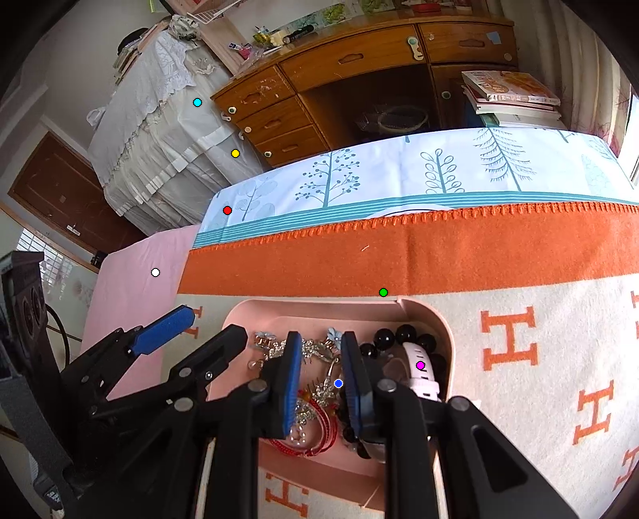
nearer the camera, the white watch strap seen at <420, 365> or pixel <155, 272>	the white watch strap seen at <420, 365>
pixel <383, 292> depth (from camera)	19 centimetres
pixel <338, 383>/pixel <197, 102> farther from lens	pixel <197, 102>
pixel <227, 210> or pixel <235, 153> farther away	pixel <235, 153>
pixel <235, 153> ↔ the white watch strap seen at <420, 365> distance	124 centimetres
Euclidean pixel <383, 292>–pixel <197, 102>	119 centimetres
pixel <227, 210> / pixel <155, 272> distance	51 centimetres
